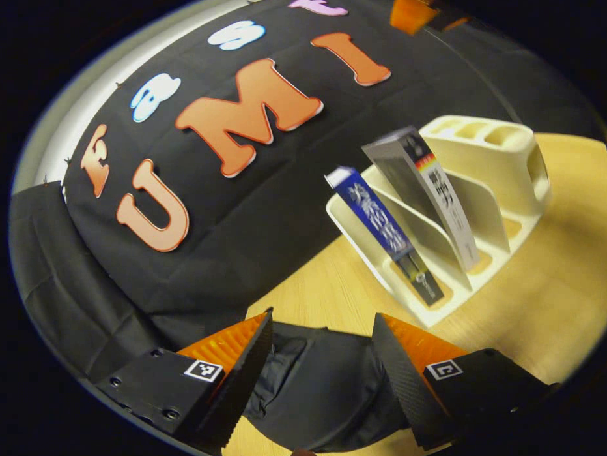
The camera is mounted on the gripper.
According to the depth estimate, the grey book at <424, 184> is 228 mm from the camera.
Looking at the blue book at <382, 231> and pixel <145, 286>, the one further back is pixel <145, 286>.
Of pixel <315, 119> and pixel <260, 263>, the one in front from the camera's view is pixel <315, 119>.
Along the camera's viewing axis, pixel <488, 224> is 229 mm out.
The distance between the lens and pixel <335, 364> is 270 mm.
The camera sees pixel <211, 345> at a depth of 90 mm.
